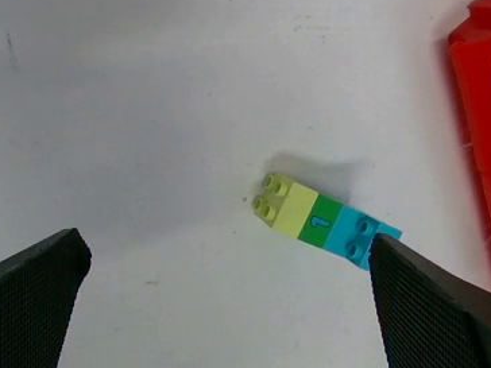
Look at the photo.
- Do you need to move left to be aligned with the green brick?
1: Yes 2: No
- 2
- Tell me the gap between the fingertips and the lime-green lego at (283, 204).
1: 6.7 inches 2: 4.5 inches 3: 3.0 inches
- 1
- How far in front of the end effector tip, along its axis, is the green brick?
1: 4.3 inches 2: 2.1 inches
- 1
